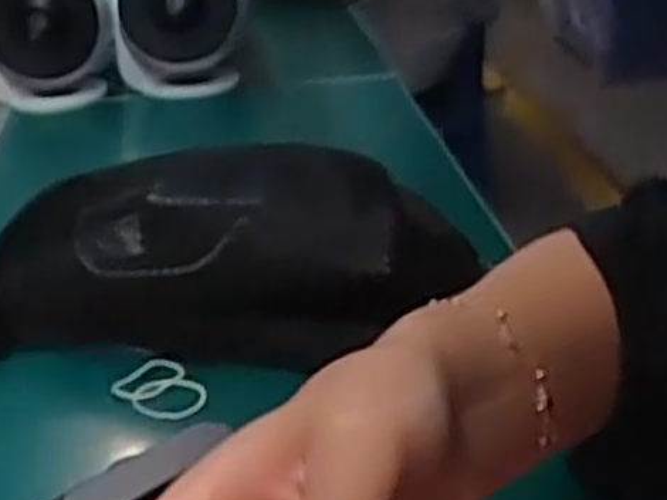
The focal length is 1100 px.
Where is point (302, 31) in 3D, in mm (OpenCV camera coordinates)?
(-36, -244, 1243)

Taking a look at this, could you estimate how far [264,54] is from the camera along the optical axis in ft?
3.84

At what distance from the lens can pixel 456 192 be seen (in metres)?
1.07

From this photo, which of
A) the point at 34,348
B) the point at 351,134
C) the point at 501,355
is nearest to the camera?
the point at 501,355

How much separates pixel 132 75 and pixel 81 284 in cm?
40.4

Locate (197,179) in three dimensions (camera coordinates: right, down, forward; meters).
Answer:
(-0.072, -0.037, 0.579)

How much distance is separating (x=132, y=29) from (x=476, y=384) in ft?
2.26

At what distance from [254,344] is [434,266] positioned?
0.10m

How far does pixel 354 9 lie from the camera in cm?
128.0

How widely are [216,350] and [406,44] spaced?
0.93 meters

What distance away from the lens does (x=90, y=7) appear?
3.036 ft

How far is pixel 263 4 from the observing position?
47.02 inches

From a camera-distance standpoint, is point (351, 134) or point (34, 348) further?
point (351, 134)

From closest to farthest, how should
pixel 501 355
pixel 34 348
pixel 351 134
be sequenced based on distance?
pixel 501 355 → pixel 34 348 → pixel 351 134

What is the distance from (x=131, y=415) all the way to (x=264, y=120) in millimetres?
512

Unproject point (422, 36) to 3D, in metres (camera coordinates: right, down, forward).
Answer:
(0.109, -0.269, 1.422)

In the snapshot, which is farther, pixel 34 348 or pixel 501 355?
pixel 34 348

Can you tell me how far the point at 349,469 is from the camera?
22.4cm

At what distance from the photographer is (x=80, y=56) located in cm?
93.5

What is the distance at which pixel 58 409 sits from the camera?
0.52 meters

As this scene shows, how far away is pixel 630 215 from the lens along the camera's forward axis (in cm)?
40.2

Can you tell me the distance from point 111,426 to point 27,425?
0.05 meters
